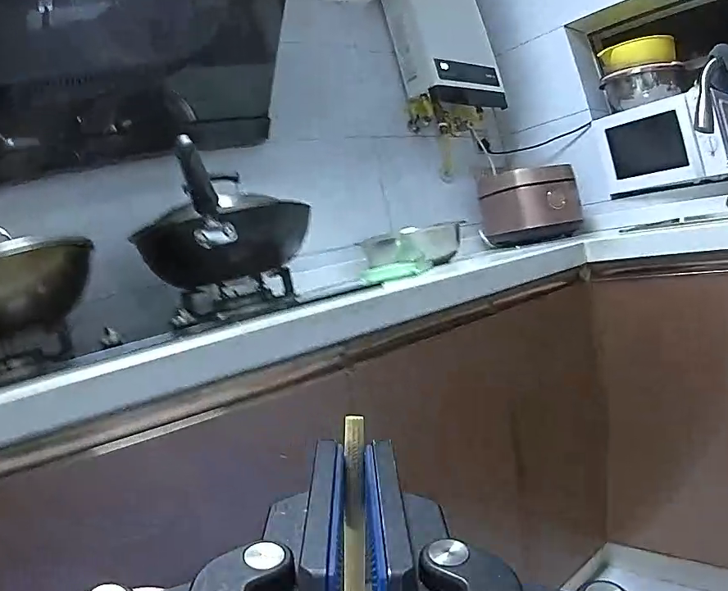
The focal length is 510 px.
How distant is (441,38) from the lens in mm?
1394

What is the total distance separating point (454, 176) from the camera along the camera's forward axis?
1569 mm

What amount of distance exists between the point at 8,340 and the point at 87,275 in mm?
165

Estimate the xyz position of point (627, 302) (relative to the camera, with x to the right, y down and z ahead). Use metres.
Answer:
(0.525, 0.006, 0.909)

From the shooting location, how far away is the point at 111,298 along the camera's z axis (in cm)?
99.5

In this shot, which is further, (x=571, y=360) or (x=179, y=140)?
(x=571, y=360)

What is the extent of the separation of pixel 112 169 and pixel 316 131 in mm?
548

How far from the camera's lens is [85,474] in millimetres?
440

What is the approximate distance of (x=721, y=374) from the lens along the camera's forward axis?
75.6 centimetres

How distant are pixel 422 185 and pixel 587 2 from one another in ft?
2.75

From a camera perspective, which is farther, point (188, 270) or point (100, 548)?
point (188, 270)

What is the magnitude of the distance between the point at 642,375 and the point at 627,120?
81.8cm

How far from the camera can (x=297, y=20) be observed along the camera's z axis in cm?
128.8

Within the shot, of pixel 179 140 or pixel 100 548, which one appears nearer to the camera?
pixel 100 548

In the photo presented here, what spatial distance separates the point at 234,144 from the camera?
1132mm

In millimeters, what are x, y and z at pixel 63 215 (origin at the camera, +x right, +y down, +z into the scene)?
(-641, -182, 936)

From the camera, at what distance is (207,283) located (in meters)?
0.82
